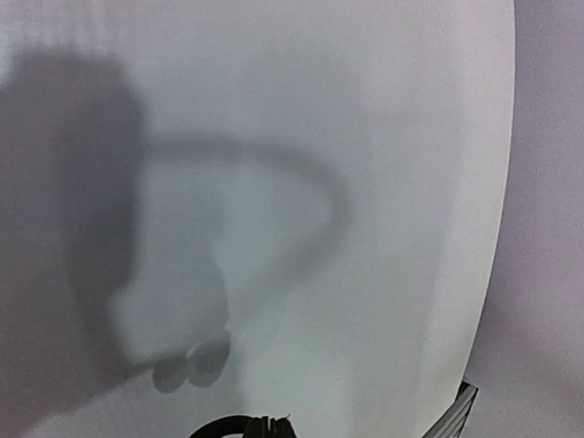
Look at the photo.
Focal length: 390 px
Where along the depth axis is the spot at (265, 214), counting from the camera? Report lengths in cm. 11.6 cm.
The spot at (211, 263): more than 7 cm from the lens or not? yes
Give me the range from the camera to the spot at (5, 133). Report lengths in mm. I'd estimate 63 mm.
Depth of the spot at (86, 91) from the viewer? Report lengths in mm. Estimated at 73 mm.
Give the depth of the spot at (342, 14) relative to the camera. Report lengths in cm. Looks like 11.9 cm.
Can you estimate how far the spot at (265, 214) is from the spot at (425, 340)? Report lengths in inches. 6.5 in or so.
